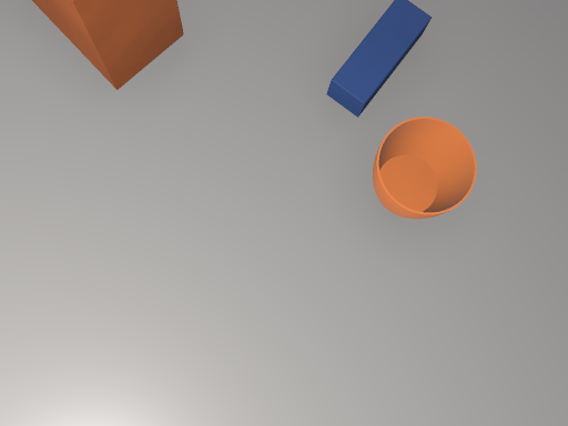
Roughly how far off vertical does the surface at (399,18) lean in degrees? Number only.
90
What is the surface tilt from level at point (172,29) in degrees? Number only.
90
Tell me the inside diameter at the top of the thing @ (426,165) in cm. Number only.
6.1
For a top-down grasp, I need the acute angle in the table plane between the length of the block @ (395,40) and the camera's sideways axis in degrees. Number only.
53
